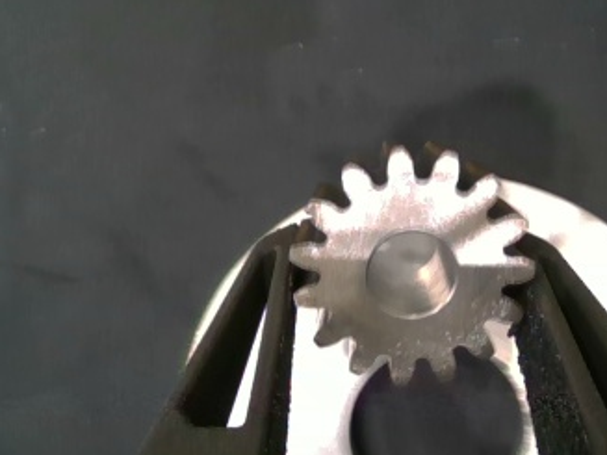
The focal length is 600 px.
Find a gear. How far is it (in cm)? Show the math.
Position in the image: (414, 212)
Opposite edges: (397, 147), (424, 357)
Apparent size = √((424 - 397)² + (357 - 147)²) = 212 px
Physical size ≈ 3.8 cm
Depth = focal length × physical size / apparent size = 600 × 3.8 / 212 = 10.8 cm
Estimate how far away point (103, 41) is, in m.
0.160
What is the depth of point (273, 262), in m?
0.106
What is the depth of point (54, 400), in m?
0.176
